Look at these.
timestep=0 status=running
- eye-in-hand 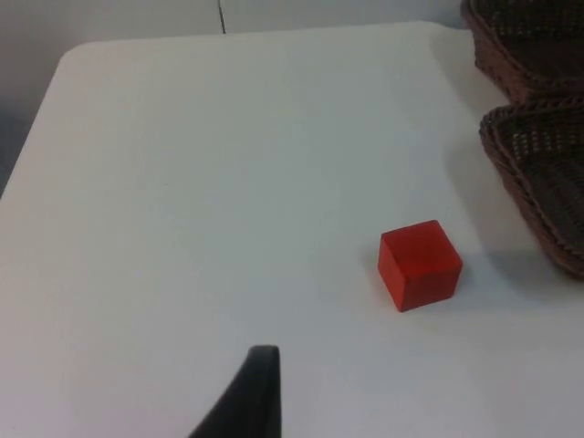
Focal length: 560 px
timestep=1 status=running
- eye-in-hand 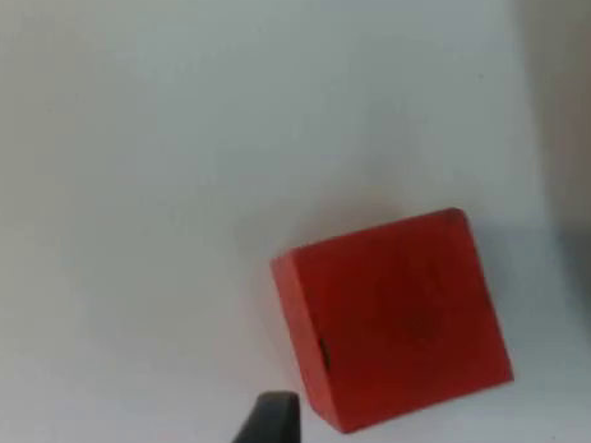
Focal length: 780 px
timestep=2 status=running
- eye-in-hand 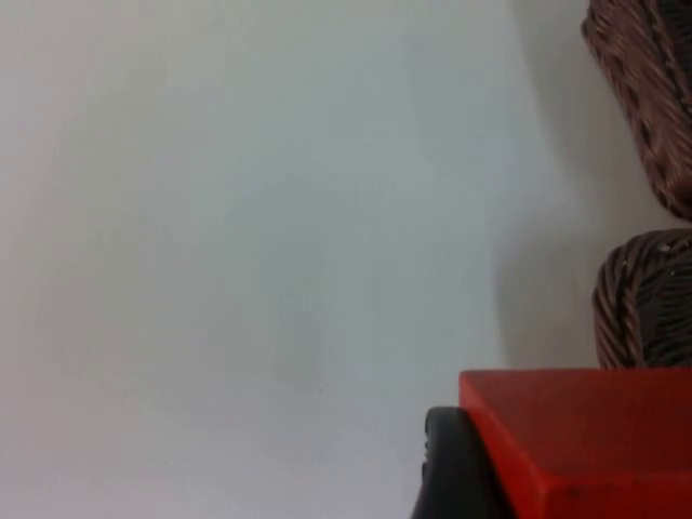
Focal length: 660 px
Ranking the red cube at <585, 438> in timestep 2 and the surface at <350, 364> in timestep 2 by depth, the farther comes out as the surface at <350, 364> in timestep 2.
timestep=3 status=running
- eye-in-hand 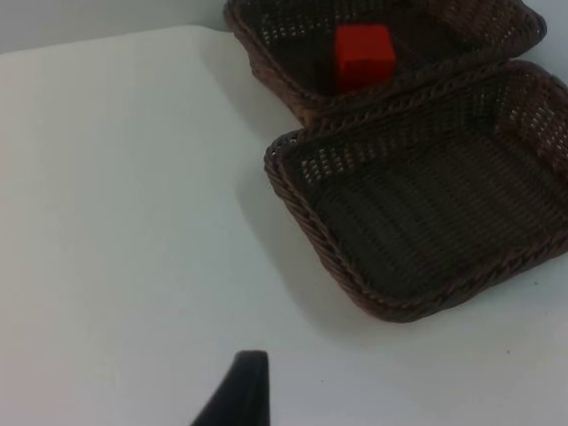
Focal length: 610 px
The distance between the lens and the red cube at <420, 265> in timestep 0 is 434 millimetres.
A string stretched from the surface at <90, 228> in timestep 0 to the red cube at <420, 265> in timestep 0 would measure 316 millimetres.
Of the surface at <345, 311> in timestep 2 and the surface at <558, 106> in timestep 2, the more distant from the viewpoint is the surface at <558, 106> in timestep 2.
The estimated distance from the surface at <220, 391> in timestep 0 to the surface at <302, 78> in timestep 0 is 404 millimetres.
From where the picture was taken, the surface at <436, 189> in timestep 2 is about 340 millimetres away.
